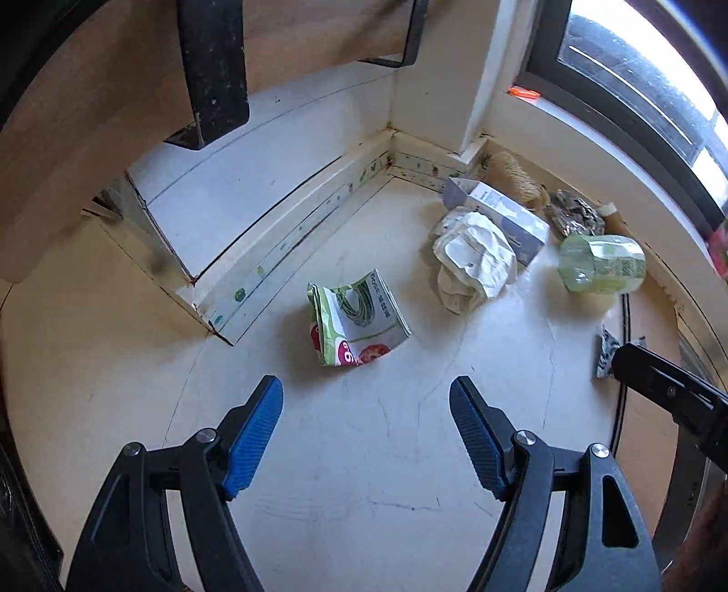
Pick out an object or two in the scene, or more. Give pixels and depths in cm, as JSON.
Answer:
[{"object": "green carton", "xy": [356, 322], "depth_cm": 19.5}]

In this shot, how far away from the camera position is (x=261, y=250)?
0.19 m

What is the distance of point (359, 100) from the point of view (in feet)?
0.67

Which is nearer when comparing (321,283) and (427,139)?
(321,283)

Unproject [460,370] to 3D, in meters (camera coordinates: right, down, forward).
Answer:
(0.069, 0.043, 0.187)

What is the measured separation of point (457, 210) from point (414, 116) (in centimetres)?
12.0

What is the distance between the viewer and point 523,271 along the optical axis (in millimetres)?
236

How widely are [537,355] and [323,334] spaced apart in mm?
170

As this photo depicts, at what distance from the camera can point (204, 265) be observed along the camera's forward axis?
0.17 metres

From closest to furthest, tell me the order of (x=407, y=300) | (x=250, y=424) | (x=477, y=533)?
(x=250, y=424), (x=477, y=533), (x=407, y=300)

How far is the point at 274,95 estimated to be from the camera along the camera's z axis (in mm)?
131

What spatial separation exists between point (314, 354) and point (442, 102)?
0.27 m

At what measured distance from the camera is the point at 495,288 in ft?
0.58

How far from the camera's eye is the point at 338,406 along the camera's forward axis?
171mm

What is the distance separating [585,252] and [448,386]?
0.18 m

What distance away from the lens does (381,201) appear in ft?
0.88

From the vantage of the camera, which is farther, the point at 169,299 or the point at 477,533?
the point at 169,299

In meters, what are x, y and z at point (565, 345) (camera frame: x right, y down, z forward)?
(0.181, 0.033, 0.200)
